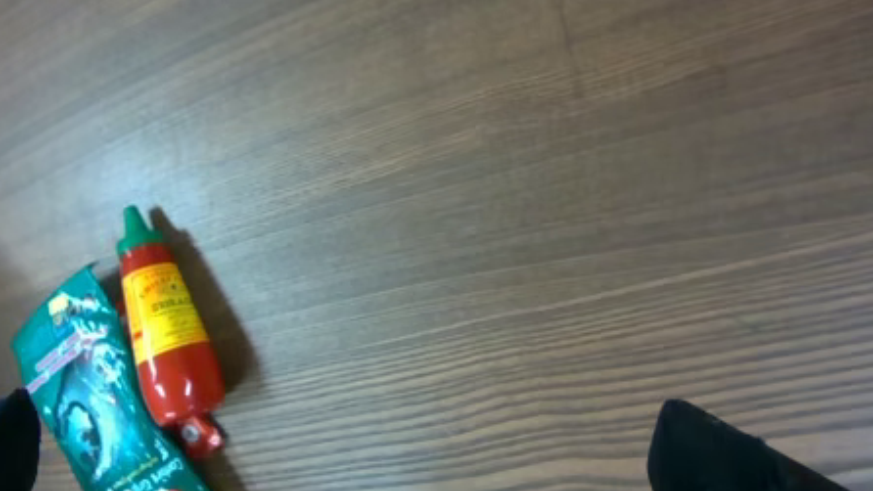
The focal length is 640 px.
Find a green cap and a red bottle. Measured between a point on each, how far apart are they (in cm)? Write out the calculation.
Green cap: at (139, 235), depth ~ 52.6 cm
Red bottle: at (175, 357), depth ~ 48.1 cm
Gap in the image plane ~ 9.8 cm
Depth gap = 52.6 - 48.1 = 4.5 cm
Distance = sqrt(gap in the image plane**2 + depth gap**2) = sqrt(9.8**2 + 4.5**2) = 10.8 cm
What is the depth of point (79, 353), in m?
0.538
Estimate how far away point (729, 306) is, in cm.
39.2
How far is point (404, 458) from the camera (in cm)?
46.5
